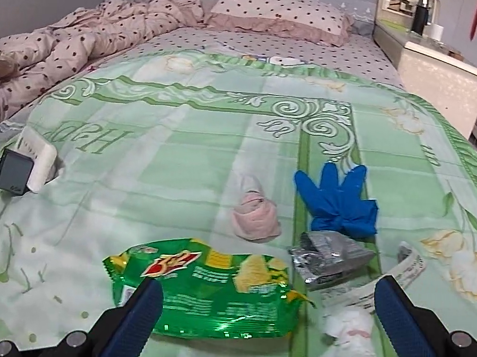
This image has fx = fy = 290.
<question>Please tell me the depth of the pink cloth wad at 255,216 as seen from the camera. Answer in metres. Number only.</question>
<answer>0.303</answer>
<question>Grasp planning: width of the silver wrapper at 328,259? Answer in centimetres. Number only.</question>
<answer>6.4</answer>
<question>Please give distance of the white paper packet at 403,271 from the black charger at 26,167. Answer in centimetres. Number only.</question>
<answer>53.9</answer>
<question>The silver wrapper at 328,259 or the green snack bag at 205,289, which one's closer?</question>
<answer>green snack bag</answer>
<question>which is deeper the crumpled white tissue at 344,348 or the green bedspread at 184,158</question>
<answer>green bedspread</answer>
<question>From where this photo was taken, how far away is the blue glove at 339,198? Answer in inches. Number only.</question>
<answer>13.6</answer>
